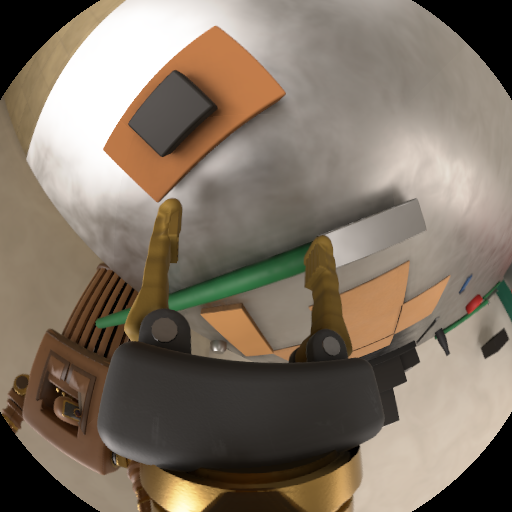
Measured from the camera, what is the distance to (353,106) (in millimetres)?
95

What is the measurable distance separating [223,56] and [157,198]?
0.11 m

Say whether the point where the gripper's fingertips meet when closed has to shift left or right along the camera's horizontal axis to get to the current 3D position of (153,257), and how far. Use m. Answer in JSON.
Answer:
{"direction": "left", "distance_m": 0.043}

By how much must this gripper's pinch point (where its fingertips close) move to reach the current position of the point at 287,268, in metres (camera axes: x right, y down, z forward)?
(0.036, 0.031, 0.041)

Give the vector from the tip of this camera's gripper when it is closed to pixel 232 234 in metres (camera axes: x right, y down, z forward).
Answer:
(-0.018, -0.003, 0.045)

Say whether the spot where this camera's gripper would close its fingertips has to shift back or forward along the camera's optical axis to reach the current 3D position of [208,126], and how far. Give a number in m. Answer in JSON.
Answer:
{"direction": "back", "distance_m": 0.046}

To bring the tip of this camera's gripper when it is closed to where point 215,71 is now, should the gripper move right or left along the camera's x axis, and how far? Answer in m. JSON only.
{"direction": "left", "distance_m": 0.018}

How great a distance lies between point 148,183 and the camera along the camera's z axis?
0.361ft

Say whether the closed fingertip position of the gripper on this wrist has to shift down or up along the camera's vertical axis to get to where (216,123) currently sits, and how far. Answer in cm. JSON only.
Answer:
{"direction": "up", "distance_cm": 6.2}

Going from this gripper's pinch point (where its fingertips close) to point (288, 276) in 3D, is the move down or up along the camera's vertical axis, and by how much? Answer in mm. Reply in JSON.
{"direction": "down", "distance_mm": 40}

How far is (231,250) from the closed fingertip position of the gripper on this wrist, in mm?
63

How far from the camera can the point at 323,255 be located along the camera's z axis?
4.68 inches

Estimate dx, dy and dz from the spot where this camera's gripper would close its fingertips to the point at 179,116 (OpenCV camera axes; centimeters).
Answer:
(-3.6, -5.7, -6.3)

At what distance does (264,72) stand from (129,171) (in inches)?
4.49

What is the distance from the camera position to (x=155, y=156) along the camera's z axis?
0.320 feet

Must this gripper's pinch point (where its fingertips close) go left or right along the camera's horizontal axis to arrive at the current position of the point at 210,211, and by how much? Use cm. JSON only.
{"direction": "left", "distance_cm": 3.7}

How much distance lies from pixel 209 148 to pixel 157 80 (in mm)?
64

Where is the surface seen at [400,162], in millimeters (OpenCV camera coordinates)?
(142, -92, 120)

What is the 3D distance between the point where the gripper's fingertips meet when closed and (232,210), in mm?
39

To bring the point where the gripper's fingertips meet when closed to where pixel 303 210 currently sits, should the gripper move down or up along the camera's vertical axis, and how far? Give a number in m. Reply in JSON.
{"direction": "up", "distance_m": 0.024}
